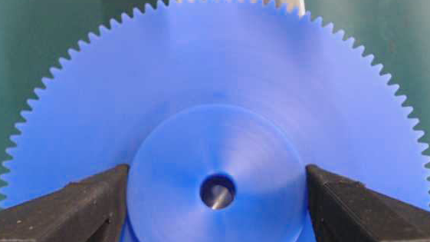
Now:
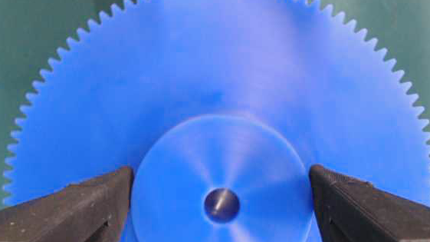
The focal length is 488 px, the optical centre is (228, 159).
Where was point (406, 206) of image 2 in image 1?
on the gripper
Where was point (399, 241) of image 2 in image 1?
on the gripper
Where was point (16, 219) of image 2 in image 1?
on the gripper
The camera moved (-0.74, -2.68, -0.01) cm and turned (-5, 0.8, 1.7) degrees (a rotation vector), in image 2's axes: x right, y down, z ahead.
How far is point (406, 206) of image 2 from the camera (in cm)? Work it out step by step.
Match in image 1: it moves with the camera, so can't triangulate
Depth by eye ≈ 11.6 cm
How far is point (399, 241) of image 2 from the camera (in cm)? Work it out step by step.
Match in image 1: it moves with the camera, so can't triangulate
Depth by eye ≈ 9.4 cm
